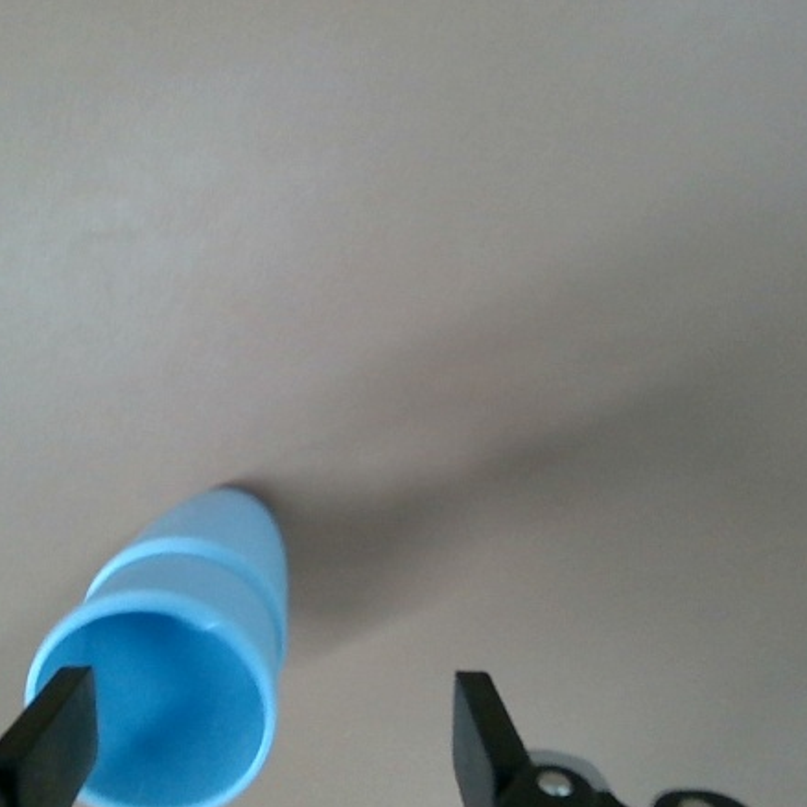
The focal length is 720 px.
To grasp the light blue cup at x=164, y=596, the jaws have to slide left.
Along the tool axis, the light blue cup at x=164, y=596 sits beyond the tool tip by 5.1 cm.
